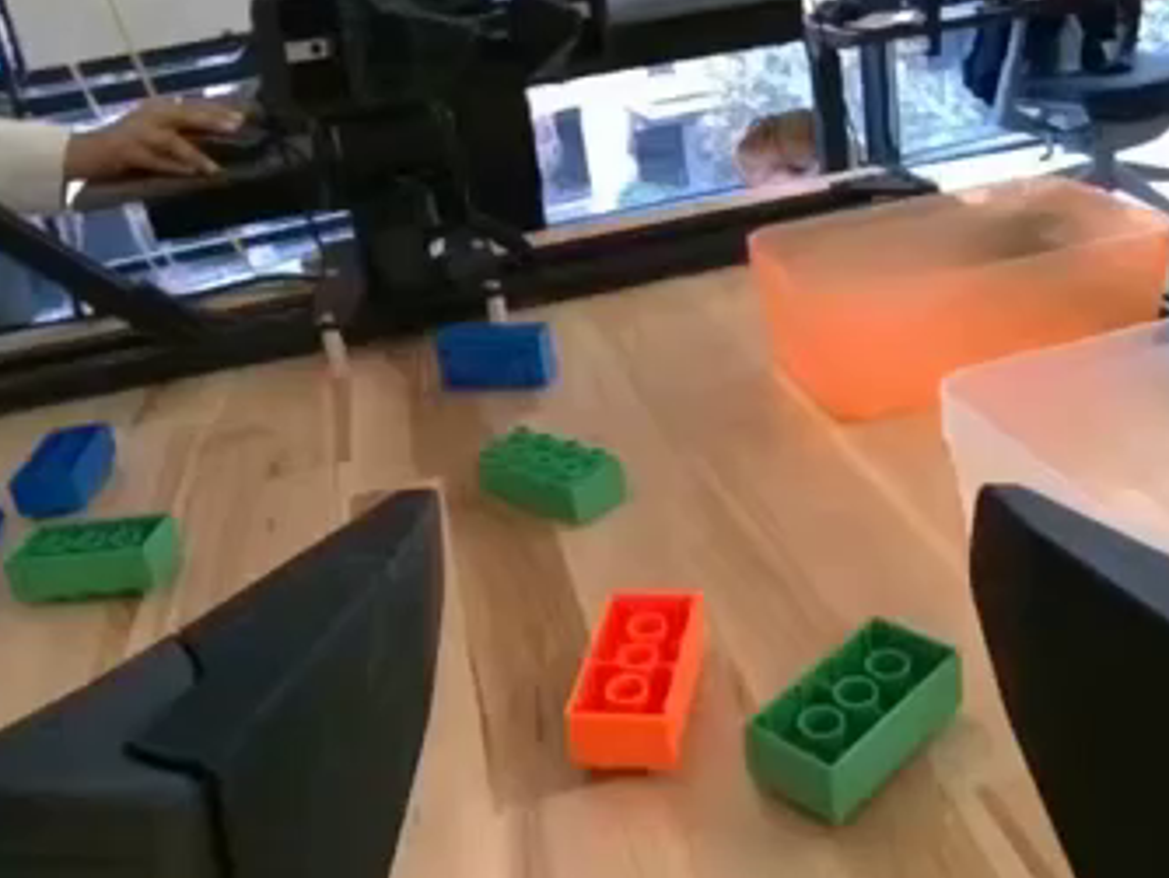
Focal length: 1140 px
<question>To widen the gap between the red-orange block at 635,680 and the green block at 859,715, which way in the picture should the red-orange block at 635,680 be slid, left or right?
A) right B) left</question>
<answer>B) left</answer>
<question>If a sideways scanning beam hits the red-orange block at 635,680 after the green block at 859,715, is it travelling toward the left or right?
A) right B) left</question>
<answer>B) left</answer>
